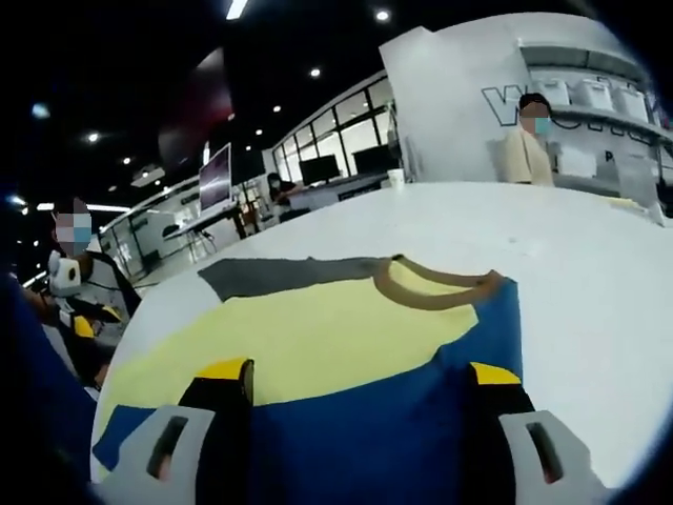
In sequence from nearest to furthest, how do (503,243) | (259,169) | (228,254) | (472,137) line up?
(503,243) → (228,254) → (472,137) → (259,169)

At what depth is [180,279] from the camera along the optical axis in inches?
19.24

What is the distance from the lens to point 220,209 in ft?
2.271

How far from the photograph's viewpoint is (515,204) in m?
0.403

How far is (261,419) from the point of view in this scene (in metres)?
0.111

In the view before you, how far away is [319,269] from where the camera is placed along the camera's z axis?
1.018ft

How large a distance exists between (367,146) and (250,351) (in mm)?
4262

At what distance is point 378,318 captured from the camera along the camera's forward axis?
0.614ft

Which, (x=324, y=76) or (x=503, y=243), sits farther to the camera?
(x=324, y=76)

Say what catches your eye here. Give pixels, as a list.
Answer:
- white bench [589,274]

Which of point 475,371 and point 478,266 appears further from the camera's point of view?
point 478,266

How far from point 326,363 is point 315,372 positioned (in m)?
0.011

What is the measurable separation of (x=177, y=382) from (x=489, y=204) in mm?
631

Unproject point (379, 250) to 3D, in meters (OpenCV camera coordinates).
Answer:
(0.042, -0.019, 0.330)

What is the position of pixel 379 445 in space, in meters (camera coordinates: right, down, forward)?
(0.014, 0.091, 0.084)

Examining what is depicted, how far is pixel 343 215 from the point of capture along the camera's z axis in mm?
644

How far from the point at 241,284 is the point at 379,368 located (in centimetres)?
27.8

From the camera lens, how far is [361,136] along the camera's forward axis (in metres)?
3.742
